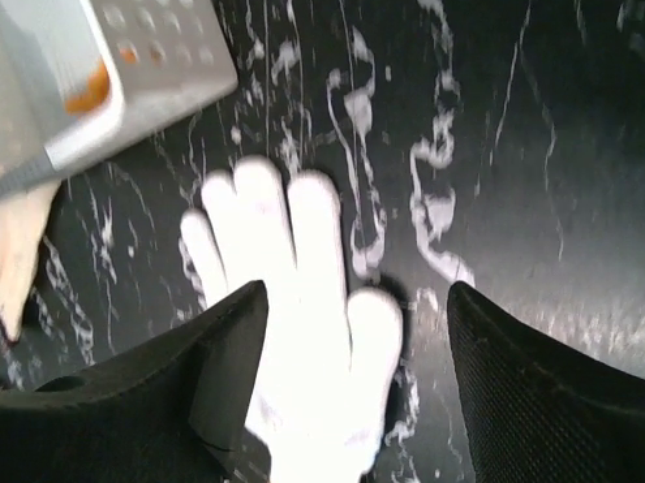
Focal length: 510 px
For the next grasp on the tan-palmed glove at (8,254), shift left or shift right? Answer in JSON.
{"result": "left"}
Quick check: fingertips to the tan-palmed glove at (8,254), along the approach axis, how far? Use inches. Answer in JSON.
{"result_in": 6.9}
